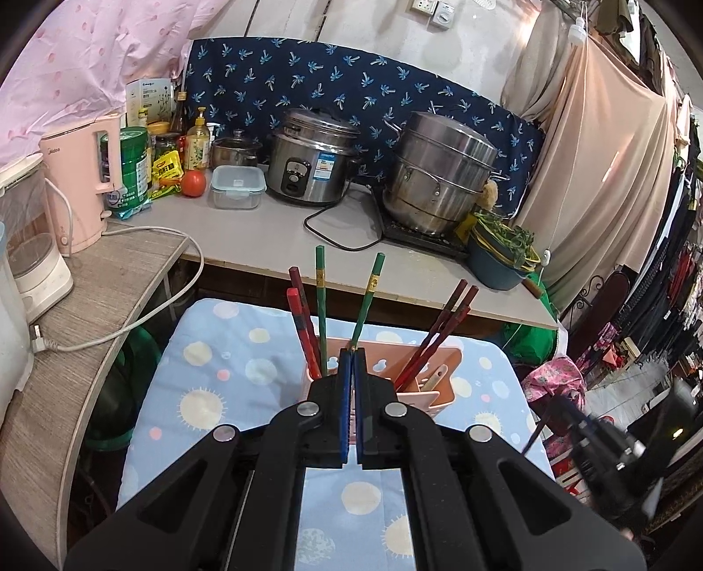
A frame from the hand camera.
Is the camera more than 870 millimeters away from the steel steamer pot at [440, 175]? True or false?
False
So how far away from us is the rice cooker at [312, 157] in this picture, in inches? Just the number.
25.6
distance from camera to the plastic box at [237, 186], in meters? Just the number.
0.603
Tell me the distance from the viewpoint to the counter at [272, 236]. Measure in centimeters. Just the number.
59.3
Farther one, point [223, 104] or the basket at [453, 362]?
point [223, 104]
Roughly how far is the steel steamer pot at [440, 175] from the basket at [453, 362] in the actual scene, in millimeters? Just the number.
490
